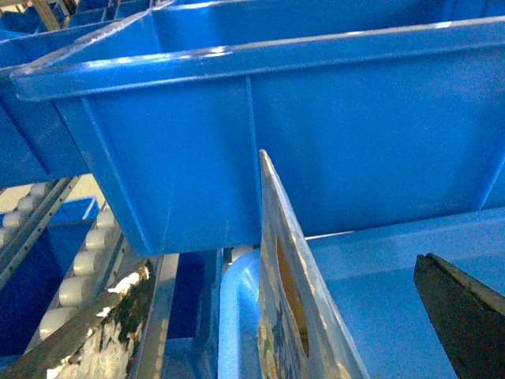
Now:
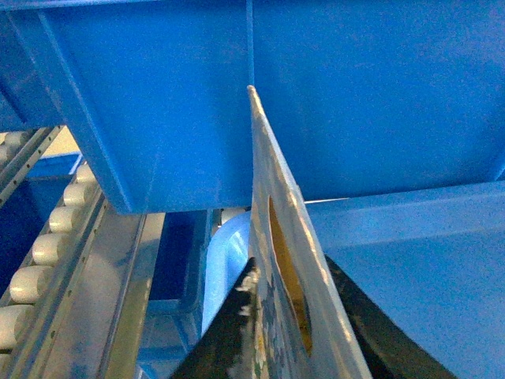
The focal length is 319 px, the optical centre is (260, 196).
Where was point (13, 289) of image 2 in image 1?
[42, 331]
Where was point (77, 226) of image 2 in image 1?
[98, 269]
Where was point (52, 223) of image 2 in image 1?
[75, 267]
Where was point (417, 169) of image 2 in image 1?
[412, 201]
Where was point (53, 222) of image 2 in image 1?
[76, 266]
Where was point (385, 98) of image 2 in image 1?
[375, 142]
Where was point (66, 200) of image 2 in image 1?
[88, 244]
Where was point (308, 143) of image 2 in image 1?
[309, 184]
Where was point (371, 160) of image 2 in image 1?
[368, 196]
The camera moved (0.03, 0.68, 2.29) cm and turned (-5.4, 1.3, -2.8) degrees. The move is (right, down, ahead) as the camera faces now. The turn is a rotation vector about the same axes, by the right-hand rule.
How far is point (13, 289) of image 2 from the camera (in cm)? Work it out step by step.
In image 1: (42, 331)
Lens distortion: small
With the camera's turn undone = (42, 331) rotated by (5.4, -1.3, 2.8) degrees = (33, 288)
Shift in x = 33 - 13 = 20 px
Pixels from centre = 33 - 260 = -227 px
Depth = (focal length * move right - pixels from centre * move ahead) / shift = (319 * 0.03 - (-227) * 2.29) / 20 = (9.57 - (-519.83)) / 20 = 529.4 / 20 = 26.5 cm
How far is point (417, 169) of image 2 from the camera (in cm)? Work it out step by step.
In image 1: (412, 201)
Lens distortion: small
With the camera's turn undone = (412, 201) rotated by (5.4, -1.3, 2.8) degrees = (404, 178)
Shift in x = 404 - 417 = -13 px
Pixels from centre = 404 - 260 = 144 px
Depth = (focal length * move right - pixels from centre * move ahead) / shift = (319 * 0.03 - 144 * 2.29) / (-13) = (9.57 - 329.76) / (-13) = -320.19 / (-13) = 24.6 cm
